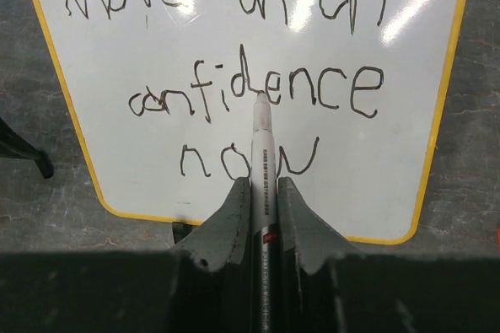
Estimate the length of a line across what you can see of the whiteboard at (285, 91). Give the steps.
Actual size: about 34.6 cm
Endpoints: (64, 91), (445, 91)
Apparent size = 445 - 64 = 381 px
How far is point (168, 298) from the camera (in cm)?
3.0
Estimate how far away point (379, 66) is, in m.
0.287
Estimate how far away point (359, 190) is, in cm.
34.8
